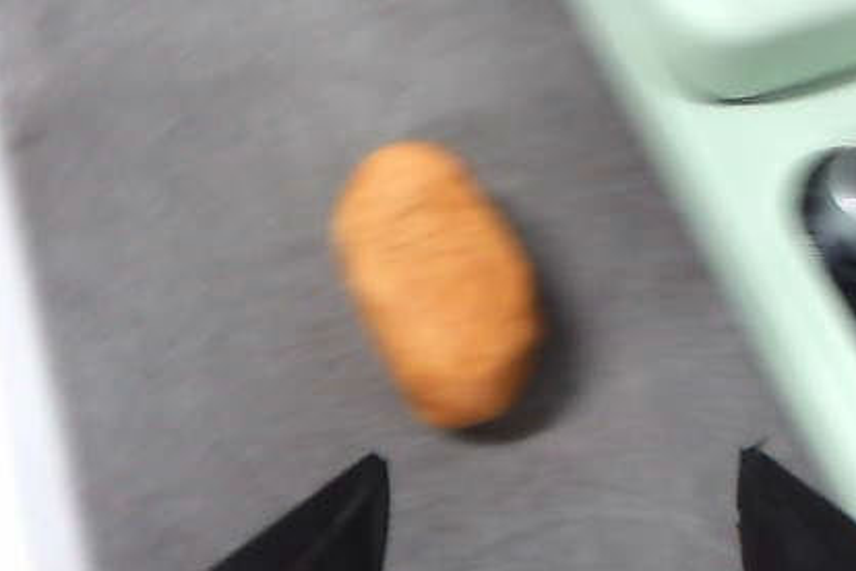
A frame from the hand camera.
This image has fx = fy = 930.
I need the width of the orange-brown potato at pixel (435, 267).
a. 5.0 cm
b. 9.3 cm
a.
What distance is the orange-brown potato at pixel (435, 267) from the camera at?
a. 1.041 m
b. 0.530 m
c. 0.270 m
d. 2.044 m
c.
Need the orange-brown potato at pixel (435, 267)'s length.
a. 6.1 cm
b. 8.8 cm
b.
